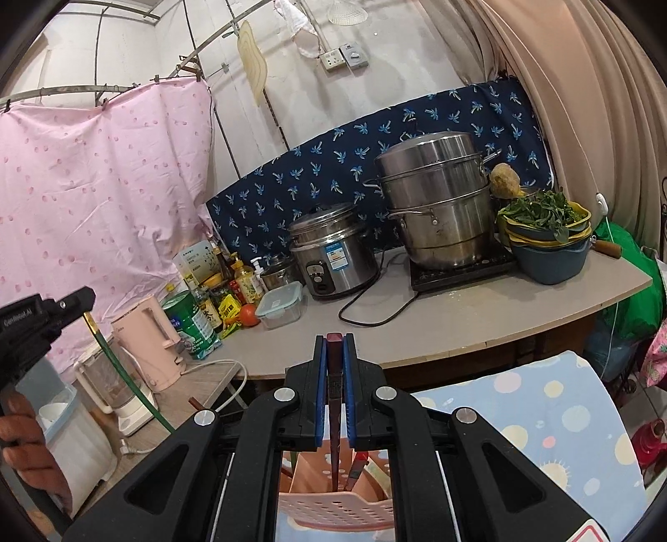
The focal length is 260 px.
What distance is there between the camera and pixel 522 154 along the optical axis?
621mm

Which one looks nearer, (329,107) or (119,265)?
(119,265)

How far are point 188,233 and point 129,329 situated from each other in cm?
60.8

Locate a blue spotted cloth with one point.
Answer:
(555, 421)

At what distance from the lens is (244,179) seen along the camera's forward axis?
3.287 feet

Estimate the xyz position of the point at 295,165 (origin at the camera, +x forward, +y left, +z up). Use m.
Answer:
(0.929, 0.155, 0.445)

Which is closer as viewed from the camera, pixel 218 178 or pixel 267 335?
pixel 267 335

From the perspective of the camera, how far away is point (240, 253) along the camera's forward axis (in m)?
1.174

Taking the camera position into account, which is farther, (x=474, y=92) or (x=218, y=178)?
(x=218, y=178)

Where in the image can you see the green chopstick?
[126,378]

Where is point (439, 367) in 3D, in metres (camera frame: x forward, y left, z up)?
(0.460, -0.205, -0.171)

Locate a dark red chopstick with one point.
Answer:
(335, 417)

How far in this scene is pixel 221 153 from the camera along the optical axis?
3.544 ft

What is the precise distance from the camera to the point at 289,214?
103.8 centimetres

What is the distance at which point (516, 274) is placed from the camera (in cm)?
53.4

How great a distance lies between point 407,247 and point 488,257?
22.4 centimetres

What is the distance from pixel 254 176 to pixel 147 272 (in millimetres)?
582

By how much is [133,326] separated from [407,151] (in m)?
0.810

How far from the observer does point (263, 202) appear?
1.038 meters

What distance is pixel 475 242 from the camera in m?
0.553
